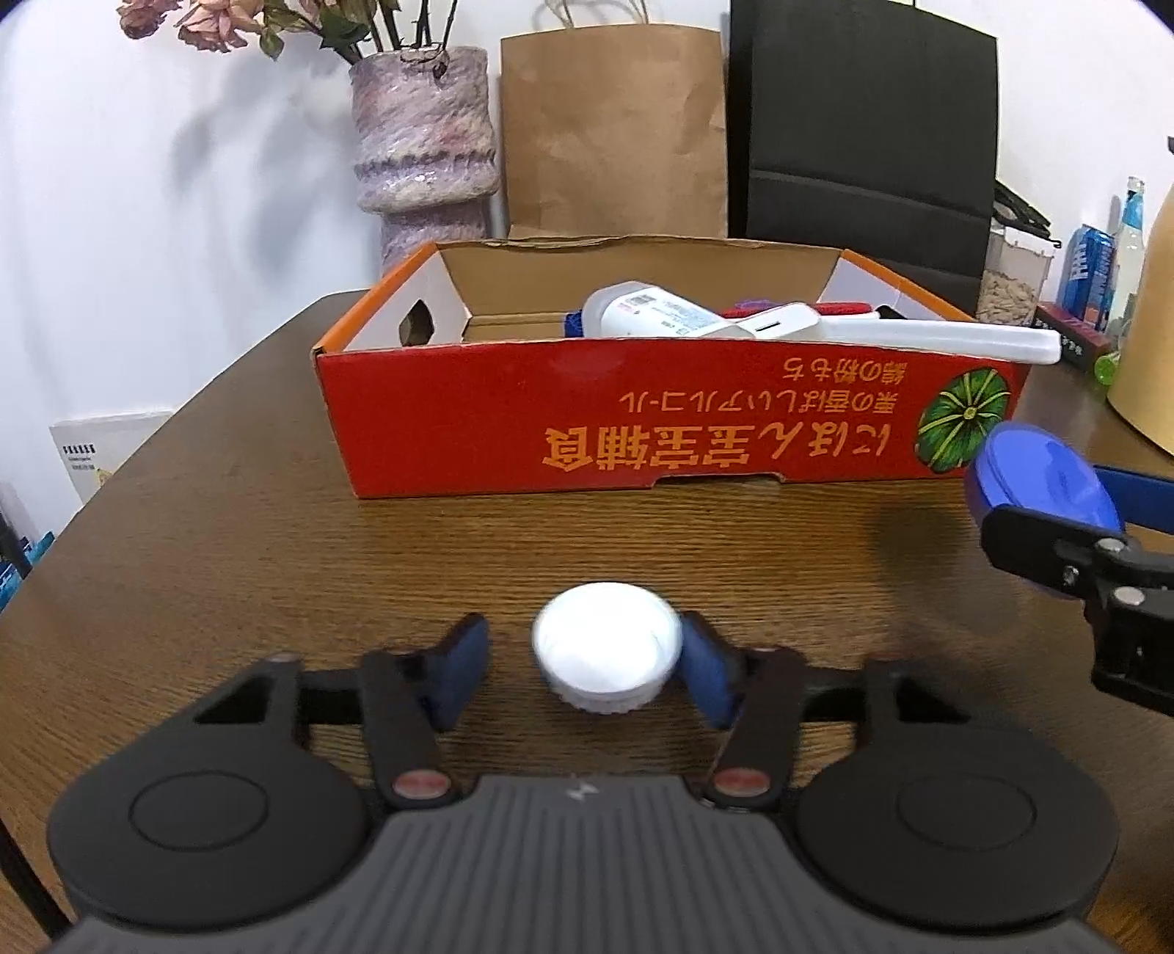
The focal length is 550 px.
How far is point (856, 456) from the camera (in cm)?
22.7
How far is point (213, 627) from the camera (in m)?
0.17
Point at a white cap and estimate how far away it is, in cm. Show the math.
Pixel: (605, 641)
Edges: (533, 647), (680, 647)
Span in the image = 680 − 533 = 147 px
Real span ≈ 4.0 cm
Depth = focal length × real span / span in the image = 550 × 4.0 / 147 = 15.0 cm
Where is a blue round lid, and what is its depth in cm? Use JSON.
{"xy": [1025, 465], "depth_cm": 13.3}
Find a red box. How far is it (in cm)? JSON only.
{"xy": [503, 405], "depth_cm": 20.4}
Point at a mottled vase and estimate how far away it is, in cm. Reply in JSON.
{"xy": [425, 166], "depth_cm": 38.4}
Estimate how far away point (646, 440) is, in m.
0.22
